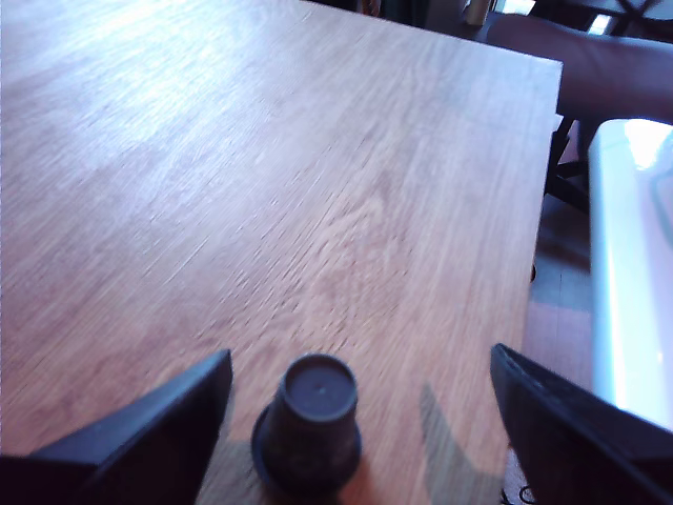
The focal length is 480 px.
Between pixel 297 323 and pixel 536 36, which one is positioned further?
pixel 536 36

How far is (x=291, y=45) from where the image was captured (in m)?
0.40

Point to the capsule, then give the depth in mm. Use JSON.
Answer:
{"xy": [307, 421], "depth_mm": 128}

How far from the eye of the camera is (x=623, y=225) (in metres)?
0.27

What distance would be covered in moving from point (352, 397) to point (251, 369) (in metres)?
0.06

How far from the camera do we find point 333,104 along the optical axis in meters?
0.34

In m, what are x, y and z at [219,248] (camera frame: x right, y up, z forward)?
(-0.055, 0.002, 0.226)

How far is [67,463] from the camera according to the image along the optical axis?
0.231ft

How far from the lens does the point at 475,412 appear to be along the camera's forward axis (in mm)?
180

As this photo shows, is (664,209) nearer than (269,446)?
No

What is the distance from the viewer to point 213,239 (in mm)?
230

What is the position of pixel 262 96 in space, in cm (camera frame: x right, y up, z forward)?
(-5.1, 10.9, 33.4)

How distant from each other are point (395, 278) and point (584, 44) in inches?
39.38

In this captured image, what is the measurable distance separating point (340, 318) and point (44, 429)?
0.11 meters

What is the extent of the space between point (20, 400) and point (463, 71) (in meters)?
0.37

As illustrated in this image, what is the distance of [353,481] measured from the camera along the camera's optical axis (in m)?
0.16

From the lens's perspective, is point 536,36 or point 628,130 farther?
point 536,36

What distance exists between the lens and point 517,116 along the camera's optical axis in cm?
34.8
